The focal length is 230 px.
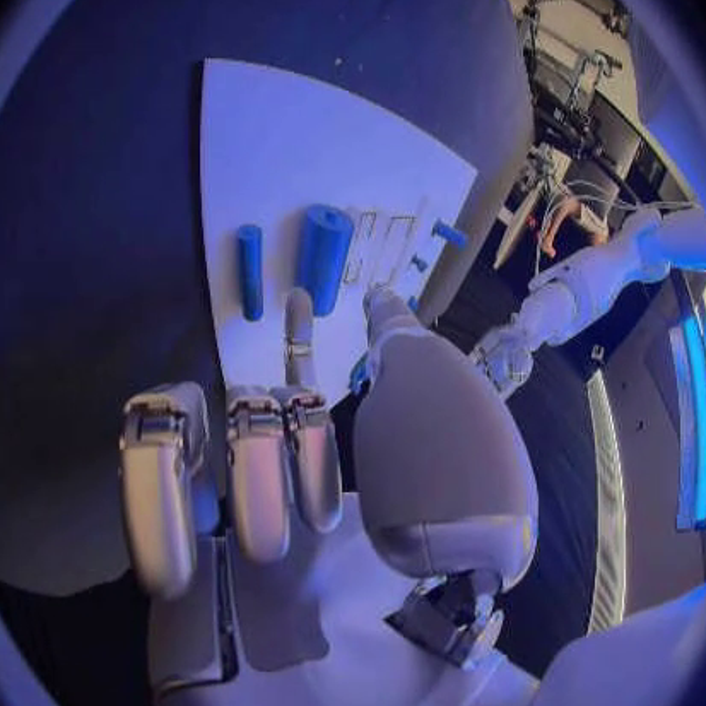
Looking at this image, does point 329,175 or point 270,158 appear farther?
point 329,175

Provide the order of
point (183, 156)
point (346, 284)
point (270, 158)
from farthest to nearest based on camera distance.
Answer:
point (346, 284), point (270, 158), point (183, 156)

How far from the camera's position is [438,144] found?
0.189m

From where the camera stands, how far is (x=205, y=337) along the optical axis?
13.4 centimetres

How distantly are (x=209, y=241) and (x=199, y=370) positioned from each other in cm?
7.8

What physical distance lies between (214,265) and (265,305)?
0.051 metres

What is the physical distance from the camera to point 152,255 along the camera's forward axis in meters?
0.081

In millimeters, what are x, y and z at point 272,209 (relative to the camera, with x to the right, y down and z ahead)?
(-45, -67, 118)

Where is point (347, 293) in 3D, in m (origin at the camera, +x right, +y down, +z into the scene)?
(-0.005, -0.048, 0.229)

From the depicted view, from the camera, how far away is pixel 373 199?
0.176 m

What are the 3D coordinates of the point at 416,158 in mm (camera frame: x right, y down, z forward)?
(59, -144, 180)

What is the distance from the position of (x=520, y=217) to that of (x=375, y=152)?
5.449ft

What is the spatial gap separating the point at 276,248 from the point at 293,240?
0.013 m

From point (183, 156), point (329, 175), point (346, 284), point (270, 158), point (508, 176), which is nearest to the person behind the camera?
point (183, 156)

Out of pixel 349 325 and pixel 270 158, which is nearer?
pixel 270 158

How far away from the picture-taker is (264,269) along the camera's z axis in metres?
0.139

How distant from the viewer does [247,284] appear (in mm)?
120

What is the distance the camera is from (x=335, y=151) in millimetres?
124

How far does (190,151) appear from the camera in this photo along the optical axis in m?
0.070

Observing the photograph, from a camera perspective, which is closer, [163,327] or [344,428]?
[163,327]

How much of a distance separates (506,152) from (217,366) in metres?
0.569

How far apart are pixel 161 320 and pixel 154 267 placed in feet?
0.090

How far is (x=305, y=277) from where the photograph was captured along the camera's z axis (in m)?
0.146
